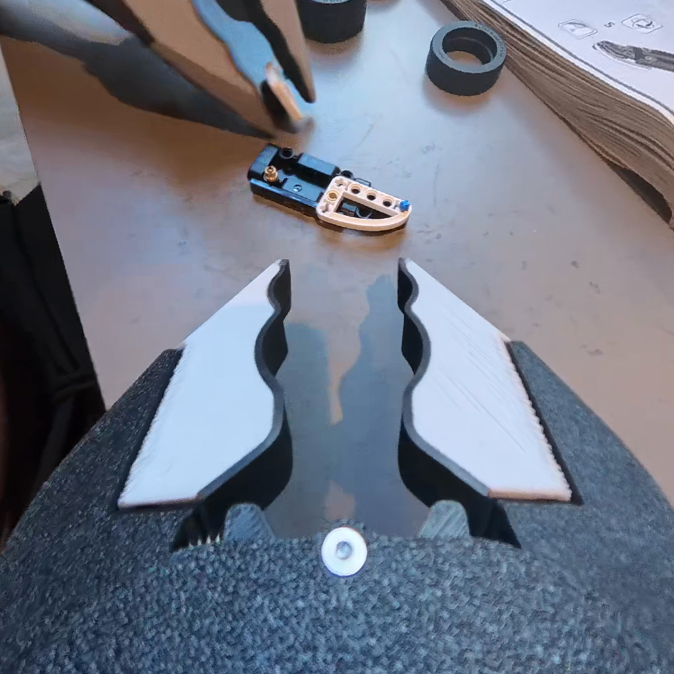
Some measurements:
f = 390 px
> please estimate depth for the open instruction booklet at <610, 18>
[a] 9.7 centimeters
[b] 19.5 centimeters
[b] 19.5 centimeters
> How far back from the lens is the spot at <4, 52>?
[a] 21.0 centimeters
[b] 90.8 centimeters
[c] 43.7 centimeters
[a] 21.0 centimeters
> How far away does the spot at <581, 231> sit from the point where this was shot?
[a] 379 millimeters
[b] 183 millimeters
[b] 183 millimeters
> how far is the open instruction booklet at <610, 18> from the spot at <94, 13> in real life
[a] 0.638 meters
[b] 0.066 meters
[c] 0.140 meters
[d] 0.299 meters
[d] 0.299 meters
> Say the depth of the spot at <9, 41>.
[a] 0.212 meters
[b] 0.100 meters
[a] 0.212 meters
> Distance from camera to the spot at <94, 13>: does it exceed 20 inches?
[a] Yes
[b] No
[b] No
